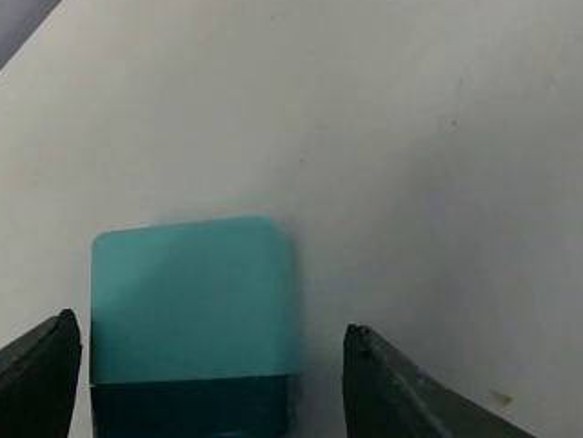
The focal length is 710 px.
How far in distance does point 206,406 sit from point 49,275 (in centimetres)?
5.8

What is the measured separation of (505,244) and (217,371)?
0.07m

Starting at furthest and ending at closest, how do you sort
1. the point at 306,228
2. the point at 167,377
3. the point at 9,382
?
1. the point at 306,228
2. the point at 167,377
3. the point at 9,382

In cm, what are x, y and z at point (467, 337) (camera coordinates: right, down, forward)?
(3.7, 2.5, 15.3)

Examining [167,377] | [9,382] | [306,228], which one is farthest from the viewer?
[306,228]

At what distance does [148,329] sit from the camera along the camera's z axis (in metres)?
0.14

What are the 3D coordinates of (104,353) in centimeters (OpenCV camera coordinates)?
(-3.9, 2.8, 14.3)

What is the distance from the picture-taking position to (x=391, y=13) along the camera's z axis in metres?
0.17

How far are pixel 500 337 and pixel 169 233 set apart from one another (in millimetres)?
73

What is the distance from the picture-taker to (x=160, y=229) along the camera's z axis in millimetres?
149

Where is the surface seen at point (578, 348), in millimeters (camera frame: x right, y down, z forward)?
(59, 27, 149)

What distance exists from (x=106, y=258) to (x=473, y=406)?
0.271ft

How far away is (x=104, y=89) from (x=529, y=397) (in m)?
0.12

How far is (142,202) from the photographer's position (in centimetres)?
17.0

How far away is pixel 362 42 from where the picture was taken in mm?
167

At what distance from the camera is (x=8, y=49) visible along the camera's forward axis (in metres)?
0.18

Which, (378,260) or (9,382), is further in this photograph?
(378,260)

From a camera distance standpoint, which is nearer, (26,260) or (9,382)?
(9,382)

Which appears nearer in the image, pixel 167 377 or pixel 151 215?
pixel 167 377

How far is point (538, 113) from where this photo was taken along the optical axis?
158 mm

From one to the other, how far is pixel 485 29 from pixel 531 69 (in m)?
0.01

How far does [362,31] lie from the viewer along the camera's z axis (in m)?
0.17

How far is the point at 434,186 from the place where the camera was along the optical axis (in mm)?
159
